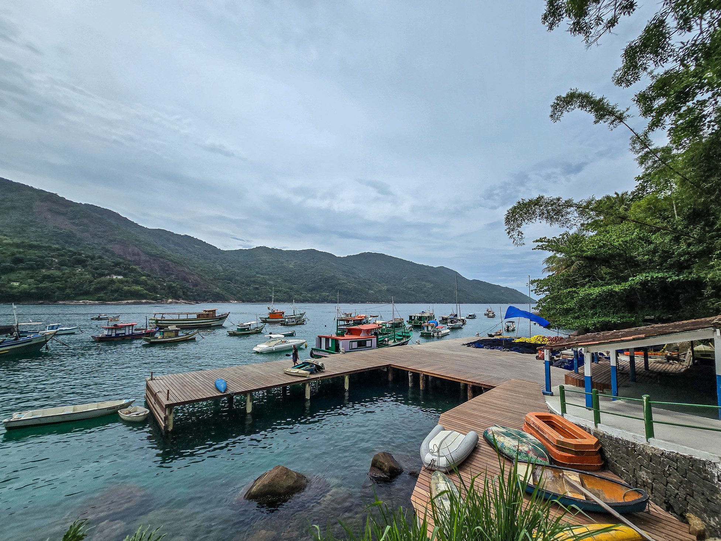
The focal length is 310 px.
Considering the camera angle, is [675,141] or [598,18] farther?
[675,141]

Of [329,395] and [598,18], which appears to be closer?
[598,18]

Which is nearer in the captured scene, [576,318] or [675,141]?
[675,141]

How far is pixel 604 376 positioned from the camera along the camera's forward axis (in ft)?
49.1

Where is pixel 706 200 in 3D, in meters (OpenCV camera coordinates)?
(14.87, -3.00, 13.27)

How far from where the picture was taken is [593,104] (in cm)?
1387

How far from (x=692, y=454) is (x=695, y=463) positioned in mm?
187

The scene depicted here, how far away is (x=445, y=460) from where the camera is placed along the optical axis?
9719 millimetres

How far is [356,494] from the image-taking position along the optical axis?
11188 mm

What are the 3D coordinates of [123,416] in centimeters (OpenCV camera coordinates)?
(-1317, 809, 1714)

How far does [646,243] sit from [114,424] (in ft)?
100

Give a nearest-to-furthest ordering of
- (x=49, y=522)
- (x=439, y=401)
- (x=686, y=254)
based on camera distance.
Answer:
(x=49, y=522) < (x=686, y=254) < (x=439, y=401)

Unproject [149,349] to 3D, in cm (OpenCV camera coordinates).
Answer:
(-2846, 1070, 4166)

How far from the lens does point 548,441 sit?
982cm

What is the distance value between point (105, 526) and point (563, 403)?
1565 cm

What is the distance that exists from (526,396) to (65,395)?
30.1 m

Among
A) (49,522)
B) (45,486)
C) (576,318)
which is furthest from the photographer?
(576,318)

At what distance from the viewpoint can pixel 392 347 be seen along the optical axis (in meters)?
32.2

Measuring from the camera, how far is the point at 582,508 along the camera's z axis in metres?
7.28

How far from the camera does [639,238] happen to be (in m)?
17.0

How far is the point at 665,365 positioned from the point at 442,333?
42.4m

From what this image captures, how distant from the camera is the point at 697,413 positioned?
33.1 feet

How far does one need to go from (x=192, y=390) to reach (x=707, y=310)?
82.9 ft
